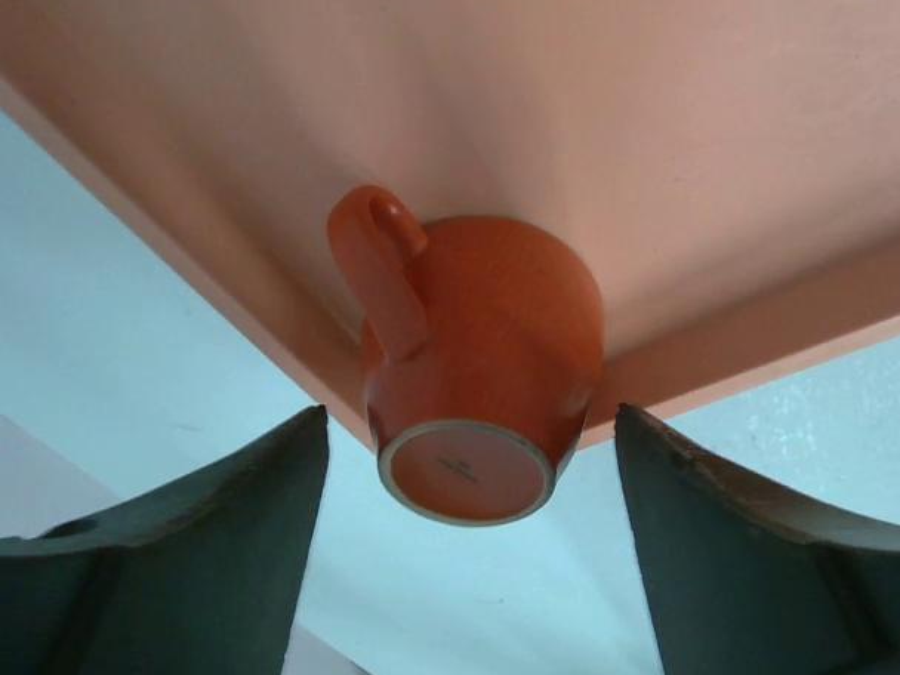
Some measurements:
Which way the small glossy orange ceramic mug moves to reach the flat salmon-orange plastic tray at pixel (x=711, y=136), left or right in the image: right.
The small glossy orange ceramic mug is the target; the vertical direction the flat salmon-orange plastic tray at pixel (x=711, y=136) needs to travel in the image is down.
